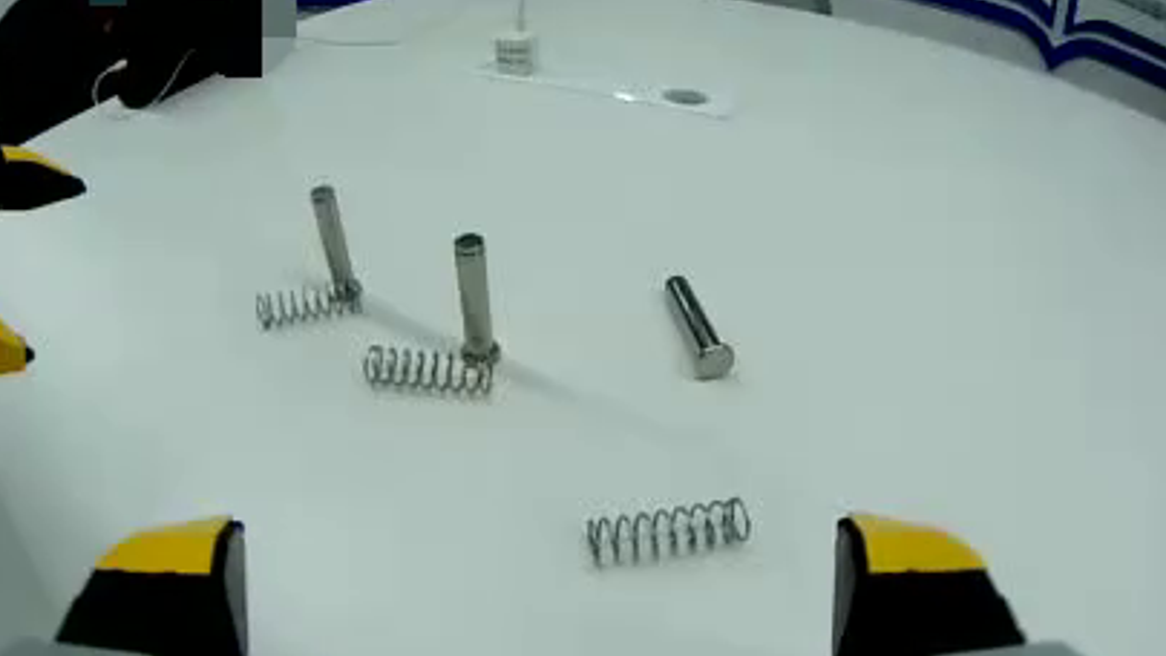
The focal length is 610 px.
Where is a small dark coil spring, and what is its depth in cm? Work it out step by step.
Position in the image: (395, 366)
Opposite edges: (363, 365), (489, 376)
Span in the image = sqrt((489 - 363)**2 + (376 - 365)**2) = 126 px
Physical span ~ 5.2 cm
Depth = focal length * physical span / span in the image = 610 * 5.2 / 126 = 25.2 cm
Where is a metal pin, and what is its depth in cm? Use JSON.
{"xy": [715, 358], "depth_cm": 23.2}
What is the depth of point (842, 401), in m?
0.22
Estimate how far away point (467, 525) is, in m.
0.18
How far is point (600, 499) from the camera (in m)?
0.19
